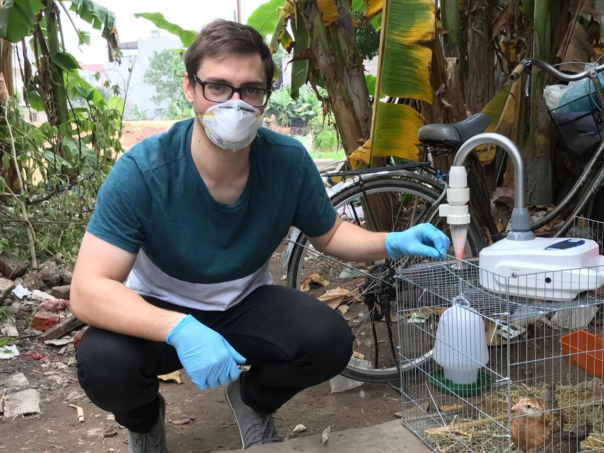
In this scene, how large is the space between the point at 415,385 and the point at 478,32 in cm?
210

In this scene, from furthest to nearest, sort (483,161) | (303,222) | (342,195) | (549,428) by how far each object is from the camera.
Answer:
(483,161) → (342,195) → (303,222) → (549,428)

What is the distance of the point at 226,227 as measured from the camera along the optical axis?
202cm

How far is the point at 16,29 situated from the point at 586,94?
3.75 m

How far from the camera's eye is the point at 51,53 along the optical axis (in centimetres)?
551

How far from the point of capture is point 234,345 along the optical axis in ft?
6.89

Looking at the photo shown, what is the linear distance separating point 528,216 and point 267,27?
13.0 feet

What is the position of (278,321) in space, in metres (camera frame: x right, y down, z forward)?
(-0.07, 0.29, 2.07)

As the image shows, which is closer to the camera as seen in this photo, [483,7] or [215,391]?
[215,391]

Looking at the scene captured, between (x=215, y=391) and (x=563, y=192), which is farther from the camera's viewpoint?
(x=563, y=192)

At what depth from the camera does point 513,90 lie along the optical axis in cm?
320

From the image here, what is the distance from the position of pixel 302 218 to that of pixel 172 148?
48 centimetres

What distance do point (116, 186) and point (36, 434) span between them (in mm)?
1330

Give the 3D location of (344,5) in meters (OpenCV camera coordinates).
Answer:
(0.20, -1.03, 3.22)

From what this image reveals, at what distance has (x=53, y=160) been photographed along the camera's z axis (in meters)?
4.70

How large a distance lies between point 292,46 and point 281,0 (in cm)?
158

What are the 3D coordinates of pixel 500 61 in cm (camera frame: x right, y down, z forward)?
(115, -95, 397)

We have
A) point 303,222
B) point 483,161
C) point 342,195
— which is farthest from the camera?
point 483,161

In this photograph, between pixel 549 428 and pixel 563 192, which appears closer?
pixel 549 428

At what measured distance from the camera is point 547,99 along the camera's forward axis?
3175 millimetres

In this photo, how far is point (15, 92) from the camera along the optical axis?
216 inches

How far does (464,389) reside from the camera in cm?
224

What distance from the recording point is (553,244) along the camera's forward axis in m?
1.83
